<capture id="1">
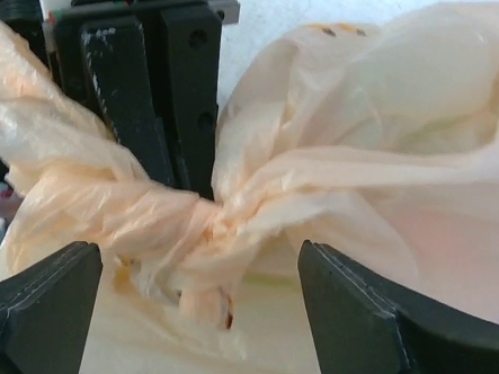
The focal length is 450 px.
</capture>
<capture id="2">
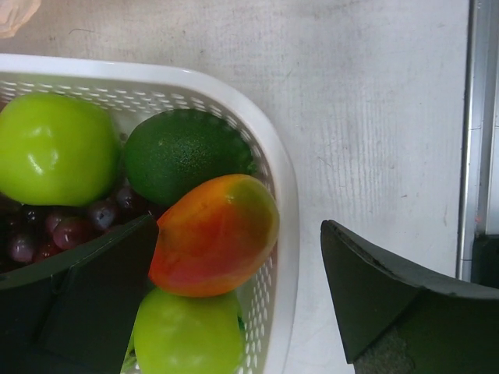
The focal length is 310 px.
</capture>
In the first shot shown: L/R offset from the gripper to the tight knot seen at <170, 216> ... left 0.3 in
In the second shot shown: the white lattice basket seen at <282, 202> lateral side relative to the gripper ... right
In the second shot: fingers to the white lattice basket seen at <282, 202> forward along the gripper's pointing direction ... 0.6 in
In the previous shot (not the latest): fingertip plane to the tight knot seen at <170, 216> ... 0.5 in
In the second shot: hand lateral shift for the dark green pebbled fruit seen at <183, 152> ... left 1.3 in
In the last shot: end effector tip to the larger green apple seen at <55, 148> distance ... 4.6 in
